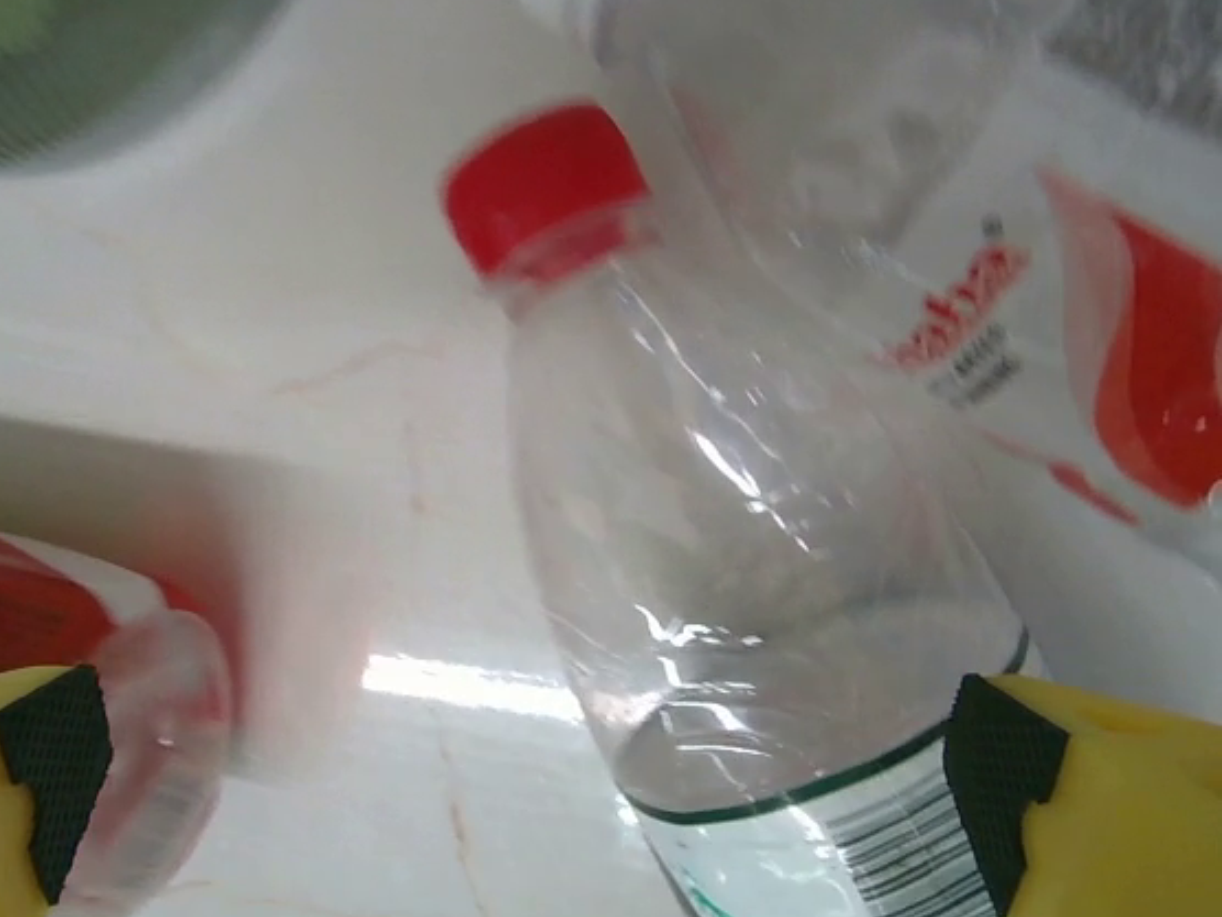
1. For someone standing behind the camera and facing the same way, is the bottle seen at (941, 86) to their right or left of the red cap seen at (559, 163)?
right
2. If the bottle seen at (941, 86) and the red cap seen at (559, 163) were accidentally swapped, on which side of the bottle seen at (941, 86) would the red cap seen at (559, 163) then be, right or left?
right
